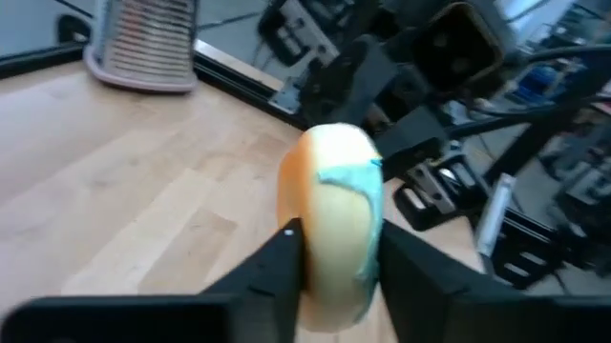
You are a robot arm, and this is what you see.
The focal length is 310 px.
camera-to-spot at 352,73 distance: 17.4 centimeters
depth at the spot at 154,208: 33.3 centimeters
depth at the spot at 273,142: 52.6 centimeters
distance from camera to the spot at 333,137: 10.6 centimeters
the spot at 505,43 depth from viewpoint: 16.9 centimeters
